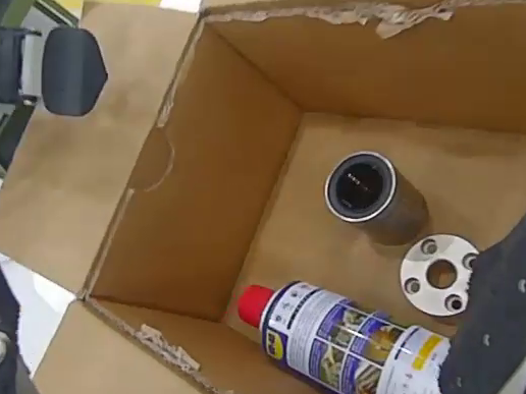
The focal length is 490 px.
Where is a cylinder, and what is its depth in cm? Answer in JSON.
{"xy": [367, 197], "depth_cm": 35.1}
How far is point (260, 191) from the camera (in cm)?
45.0
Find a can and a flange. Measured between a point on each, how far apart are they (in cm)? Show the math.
Can: at (363, 352), depth: about 29.7 cm
Flange: at (437, 275), depth: about 33.4 cm
Offset in the image plane: about 7.4 cm
Depth offset = 33.4 - 29.7 = 3.7 cm
Straight-line distance = sqrt(offset in the image plane^2 + depth offset^2) = sqrt(7.4^2 + 3.7^2) = 8.3 cm
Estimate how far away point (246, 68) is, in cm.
40.0
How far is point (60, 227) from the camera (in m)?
0.363
